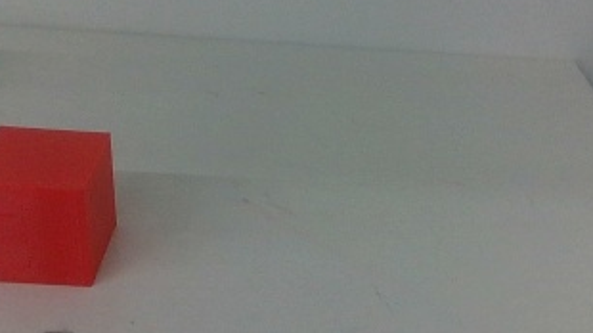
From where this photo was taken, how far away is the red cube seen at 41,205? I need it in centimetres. Estimated at 36.1 centimetres.
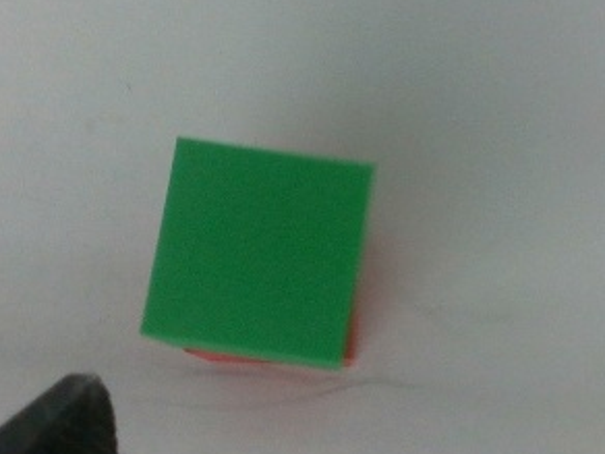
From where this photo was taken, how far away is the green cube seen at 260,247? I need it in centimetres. Estimated at 24.1 centimetres.
